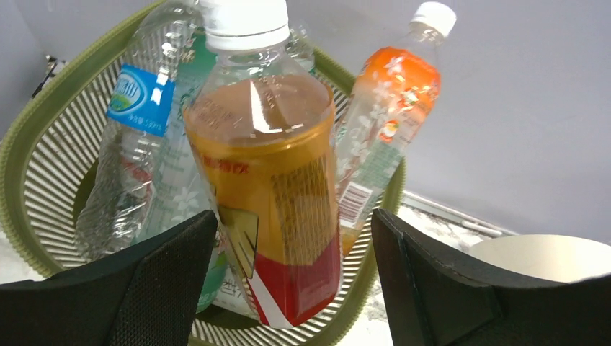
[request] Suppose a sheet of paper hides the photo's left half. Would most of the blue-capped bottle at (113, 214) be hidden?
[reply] yes
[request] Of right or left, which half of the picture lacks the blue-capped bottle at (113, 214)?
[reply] right
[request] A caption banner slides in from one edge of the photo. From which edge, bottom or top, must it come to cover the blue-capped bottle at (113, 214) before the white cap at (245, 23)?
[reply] bottom
